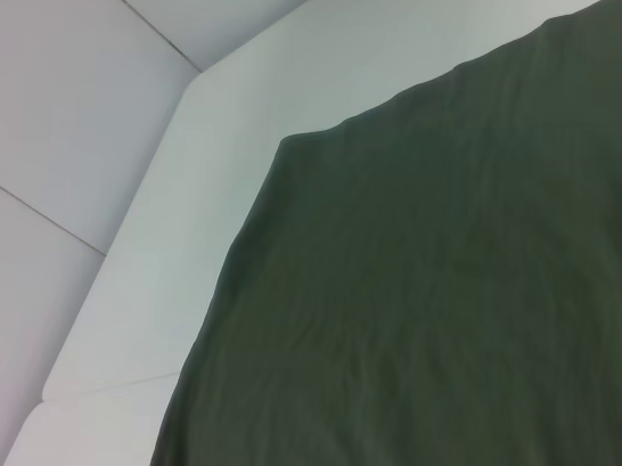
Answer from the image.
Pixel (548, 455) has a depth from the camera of 35 cm.
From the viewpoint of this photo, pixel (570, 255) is 42 cm away.
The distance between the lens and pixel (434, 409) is 42 cm.
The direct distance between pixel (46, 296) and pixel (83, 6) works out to 45 cm.
